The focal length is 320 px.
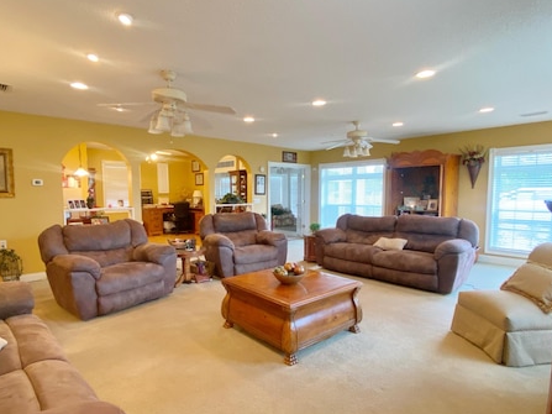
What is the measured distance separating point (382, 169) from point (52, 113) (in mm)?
6436

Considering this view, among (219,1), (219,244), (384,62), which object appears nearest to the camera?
(219,1)

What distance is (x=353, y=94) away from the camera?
3.89m

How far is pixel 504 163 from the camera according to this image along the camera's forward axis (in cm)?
586

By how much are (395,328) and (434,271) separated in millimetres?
1404

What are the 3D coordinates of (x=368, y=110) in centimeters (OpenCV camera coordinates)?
(130, -135, 467)

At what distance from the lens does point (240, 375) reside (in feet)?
7.25

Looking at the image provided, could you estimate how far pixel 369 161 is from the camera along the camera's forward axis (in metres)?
7.71

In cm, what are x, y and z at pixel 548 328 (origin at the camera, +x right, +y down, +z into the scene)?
(202, 90, 243)

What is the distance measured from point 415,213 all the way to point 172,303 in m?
5.10

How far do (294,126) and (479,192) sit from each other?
3623 mm

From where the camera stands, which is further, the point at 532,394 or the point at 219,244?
the point at 219,244

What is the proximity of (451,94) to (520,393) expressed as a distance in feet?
10.4

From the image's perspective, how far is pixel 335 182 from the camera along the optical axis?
339 inches

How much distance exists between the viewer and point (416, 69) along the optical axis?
3.13 m

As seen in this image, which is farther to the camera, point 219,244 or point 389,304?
point 219,244

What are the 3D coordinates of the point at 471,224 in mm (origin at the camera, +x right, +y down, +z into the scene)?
(2735, 256, 4634)

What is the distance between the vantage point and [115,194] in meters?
8.52

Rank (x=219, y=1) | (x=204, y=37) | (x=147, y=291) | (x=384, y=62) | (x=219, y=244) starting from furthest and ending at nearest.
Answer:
(x=219, y=244)
(x=147, y=291)
(x=384, y=62)
(x=204, y=37)
(x=219, y=1)

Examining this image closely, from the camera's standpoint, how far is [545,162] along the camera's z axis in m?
5.45

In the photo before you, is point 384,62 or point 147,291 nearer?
point 384,62

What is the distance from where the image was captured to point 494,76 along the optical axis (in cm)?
332

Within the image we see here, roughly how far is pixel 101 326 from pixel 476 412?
3.04 meters
